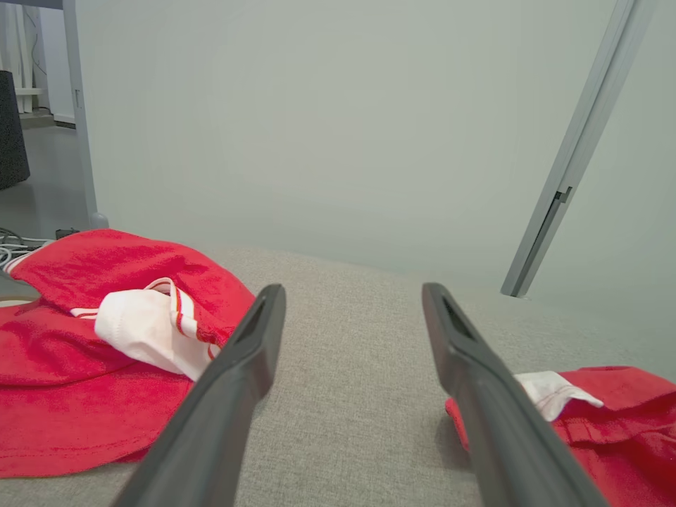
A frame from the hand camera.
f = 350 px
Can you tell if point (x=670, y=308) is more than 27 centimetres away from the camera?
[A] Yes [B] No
A
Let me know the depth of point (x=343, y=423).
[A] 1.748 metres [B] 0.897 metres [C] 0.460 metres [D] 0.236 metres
D
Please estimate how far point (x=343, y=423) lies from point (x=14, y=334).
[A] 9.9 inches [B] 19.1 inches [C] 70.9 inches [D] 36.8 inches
A
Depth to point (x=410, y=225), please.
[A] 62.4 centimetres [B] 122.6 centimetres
A
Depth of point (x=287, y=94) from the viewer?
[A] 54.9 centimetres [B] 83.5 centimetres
A
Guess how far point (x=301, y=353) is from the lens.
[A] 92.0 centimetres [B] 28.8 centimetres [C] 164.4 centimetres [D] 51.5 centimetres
B
